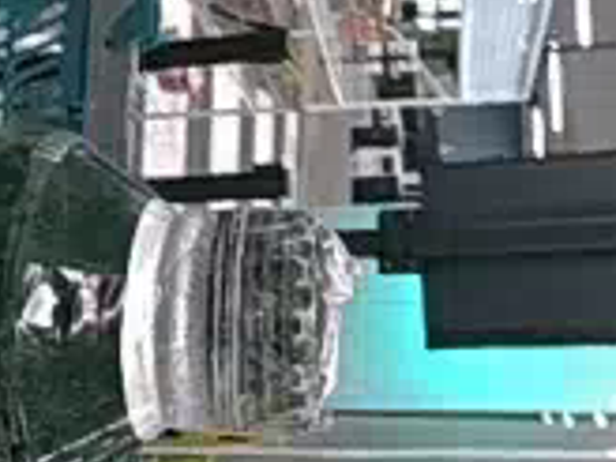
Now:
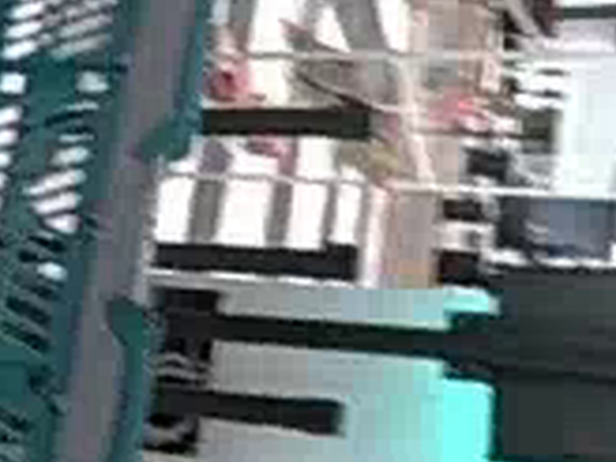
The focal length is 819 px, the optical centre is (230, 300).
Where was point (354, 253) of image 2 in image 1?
[281, 171]
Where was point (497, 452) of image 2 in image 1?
[433, 341]
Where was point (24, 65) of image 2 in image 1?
out of view
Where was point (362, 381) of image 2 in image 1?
hidden
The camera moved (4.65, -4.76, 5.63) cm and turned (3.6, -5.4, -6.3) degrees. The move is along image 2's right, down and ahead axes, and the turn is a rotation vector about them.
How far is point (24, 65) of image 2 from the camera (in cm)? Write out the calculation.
Match in image 1: out of view, so can't triangulate
Estimated depth ≈ 47.2 cm
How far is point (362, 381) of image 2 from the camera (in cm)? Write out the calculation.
Match in image 1: hidden, so can't triangulate
Estimated depth ≈ 212.2 cm
